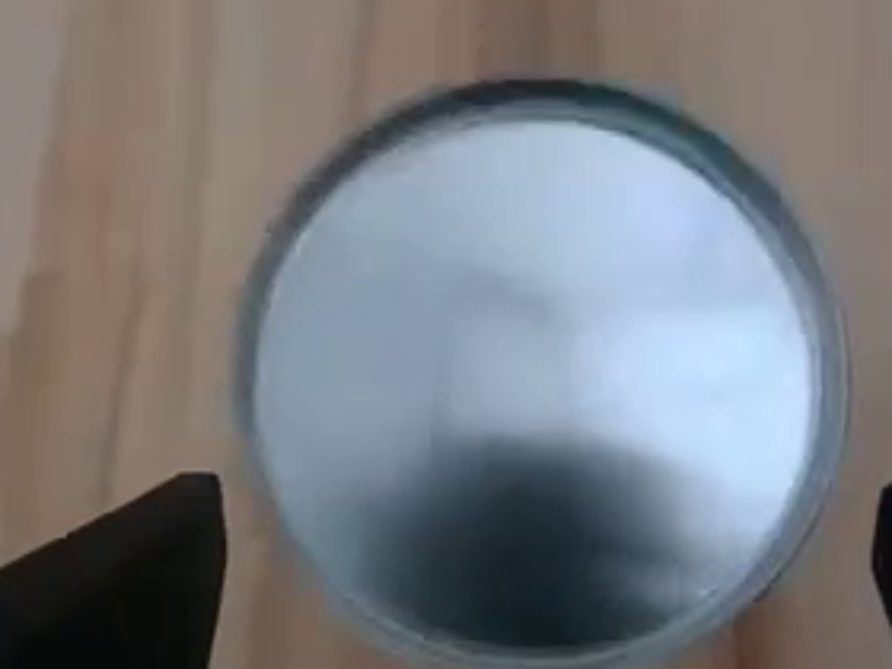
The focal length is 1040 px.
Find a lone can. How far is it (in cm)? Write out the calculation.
Pixel: (539, 364)
Edges: (389, 117), (694, 640)
Span in the image = sqrt((694 - 389)**2 + (640 - 117)**2) = 605 px
True span ~ 6.9 cm
Distance from the camera = focal length * true span / span in the image = 1040 * 6.9 / 605 = 11.9 cm
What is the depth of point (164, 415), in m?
0.214
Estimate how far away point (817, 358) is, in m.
0.118
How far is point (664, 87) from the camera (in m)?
0.223
